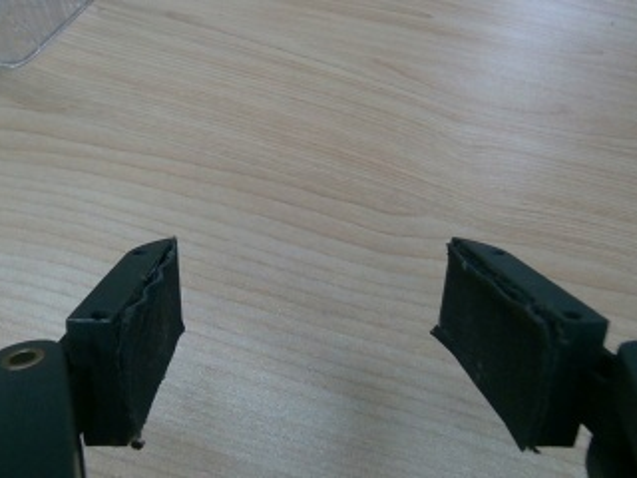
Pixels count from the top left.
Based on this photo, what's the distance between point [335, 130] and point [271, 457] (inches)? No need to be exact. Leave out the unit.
5

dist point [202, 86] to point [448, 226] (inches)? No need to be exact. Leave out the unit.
5

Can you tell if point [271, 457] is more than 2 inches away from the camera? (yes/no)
yes

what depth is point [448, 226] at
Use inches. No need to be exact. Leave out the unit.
7

